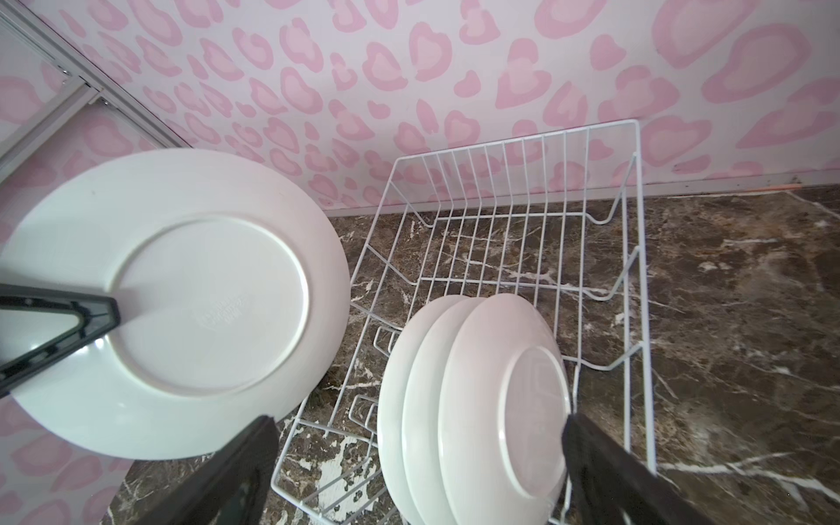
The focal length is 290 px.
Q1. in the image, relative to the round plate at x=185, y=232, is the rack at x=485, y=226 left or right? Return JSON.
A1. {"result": "right"}

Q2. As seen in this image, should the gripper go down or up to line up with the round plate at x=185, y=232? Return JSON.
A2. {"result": "up"}

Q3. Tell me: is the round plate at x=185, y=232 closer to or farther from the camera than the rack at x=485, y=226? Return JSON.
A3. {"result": "closer"}

